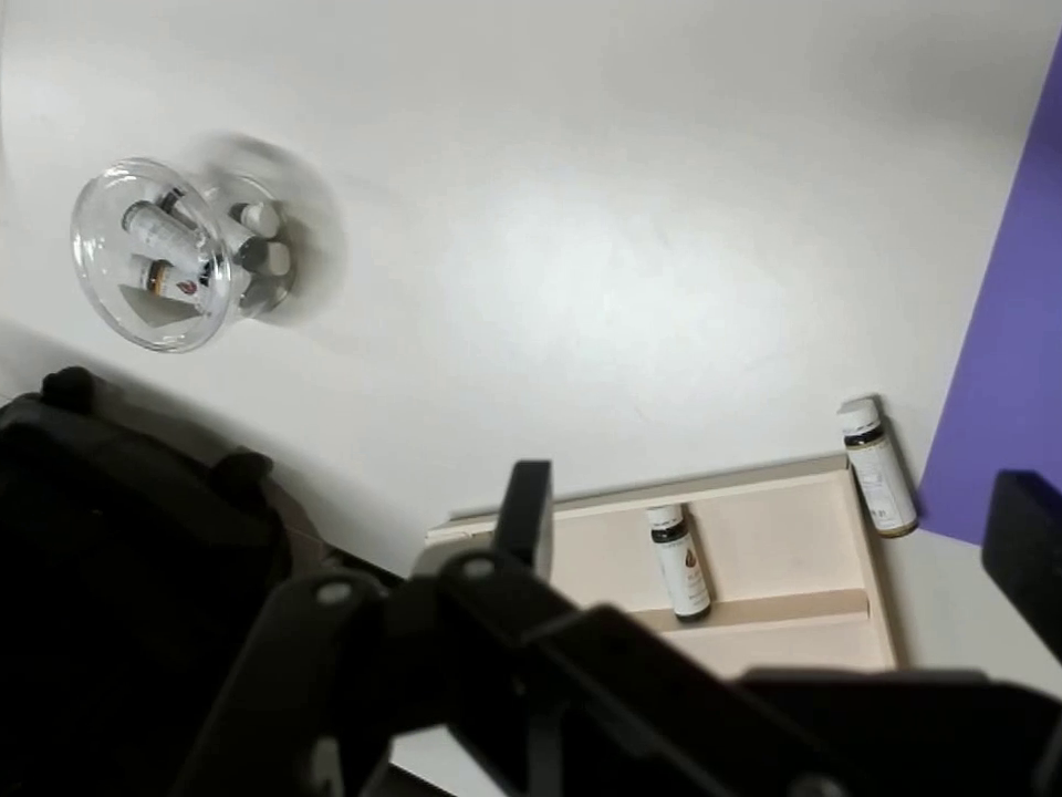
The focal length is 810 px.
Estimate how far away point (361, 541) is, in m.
0.61
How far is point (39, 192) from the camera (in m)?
0.60
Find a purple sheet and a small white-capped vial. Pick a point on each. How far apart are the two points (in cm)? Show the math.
Purple sheet: pixel (1023, 422), depth: about 44.3 cm
Small white-capped vial: pixel (881, 479), depth: about 45.4 cm
Offset in the image plane: about 8.1 cm
Depth offset = 45.4 - 44.3 = 1.1 cm
Total distance = sqrt(offset in the image plane^2 + depth offset^2) = sqrt(8.1^2 + 1.1^2) = 8.2 cm
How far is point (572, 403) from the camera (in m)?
0.52
